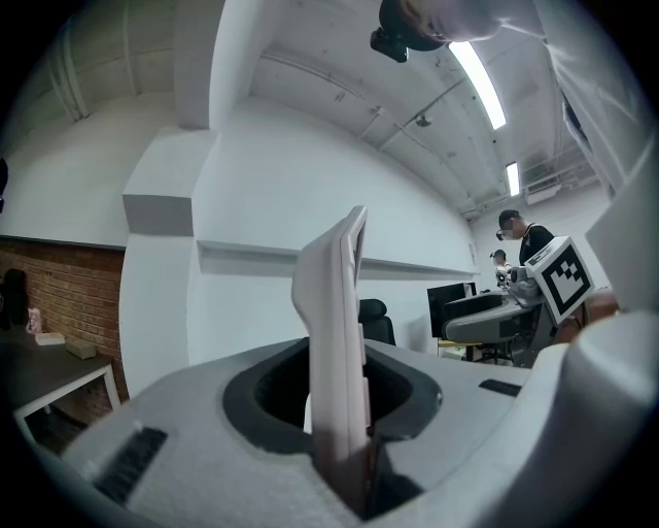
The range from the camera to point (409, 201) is 1.91 m.
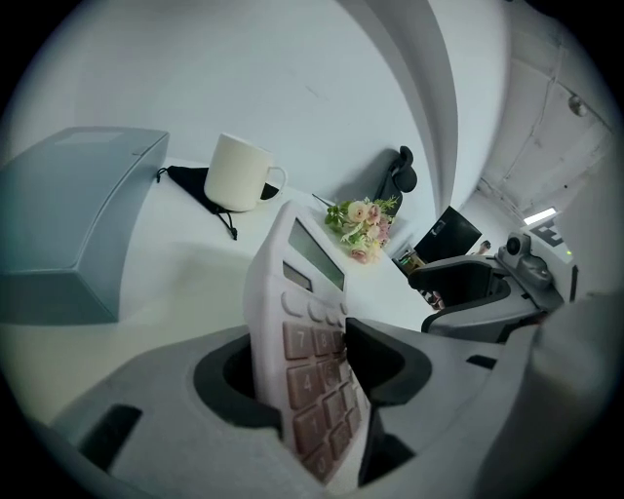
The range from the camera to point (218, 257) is 0.14 m.
